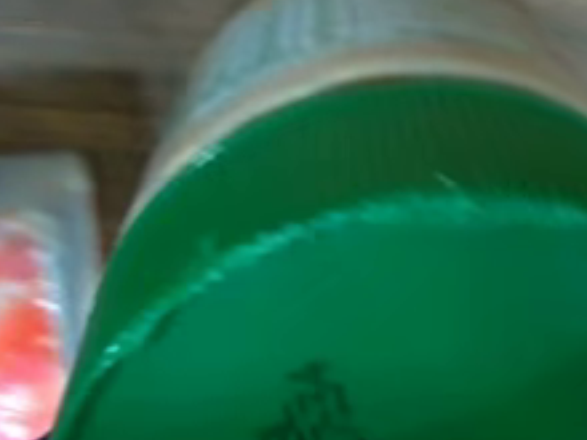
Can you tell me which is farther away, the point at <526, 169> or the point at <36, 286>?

That's the point at <36, 286>.

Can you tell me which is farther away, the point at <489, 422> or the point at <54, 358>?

That's the point at <54, 358>.

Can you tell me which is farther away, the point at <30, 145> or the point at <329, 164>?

That's the point at <30, 145>.

